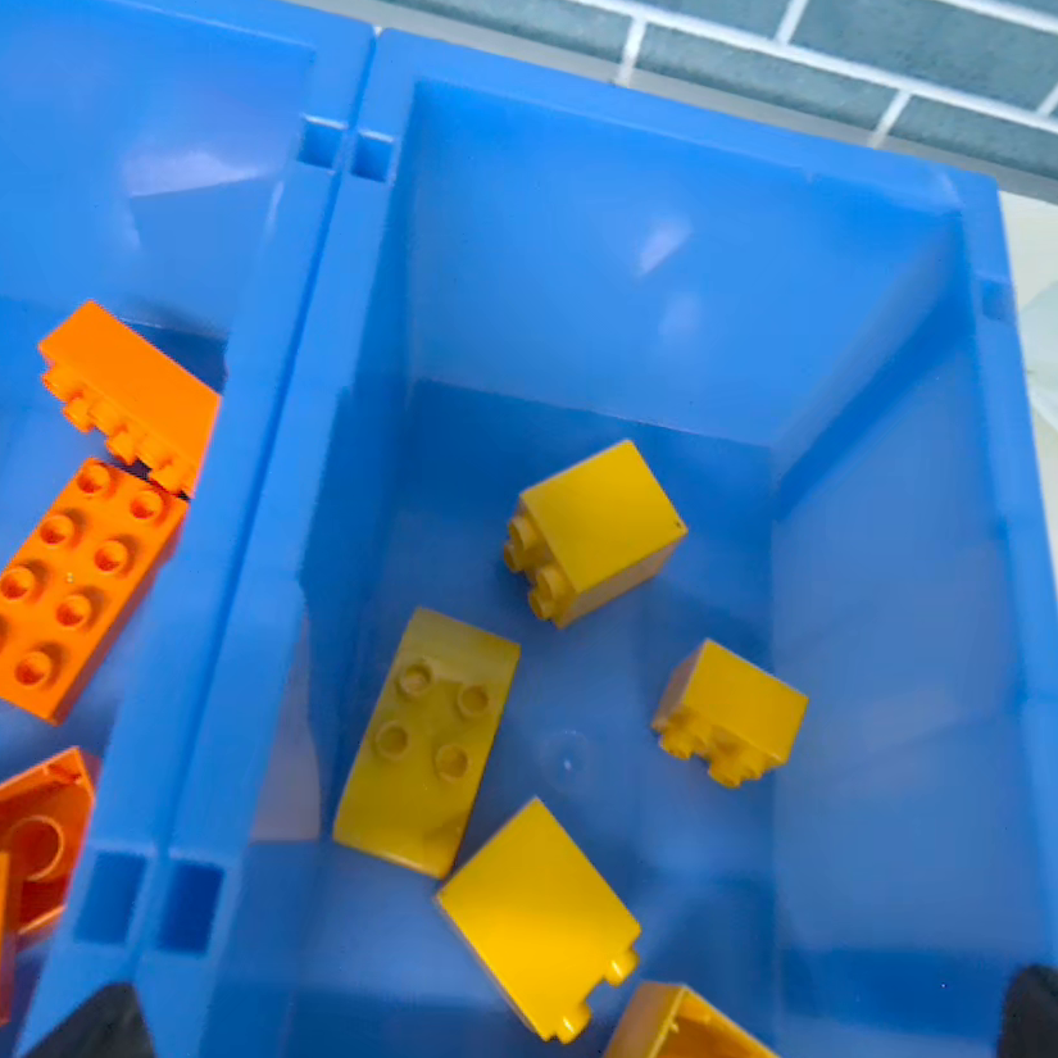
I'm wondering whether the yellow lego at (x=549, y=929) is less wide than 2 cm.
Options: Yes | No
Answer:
No
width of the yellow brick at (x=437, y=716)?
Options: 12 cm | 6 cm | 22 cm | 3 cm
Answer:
3 cm
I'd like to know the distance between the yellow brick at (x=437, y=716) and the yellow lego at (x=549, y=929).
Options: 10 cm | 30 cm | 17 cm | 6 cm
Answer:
6 cm
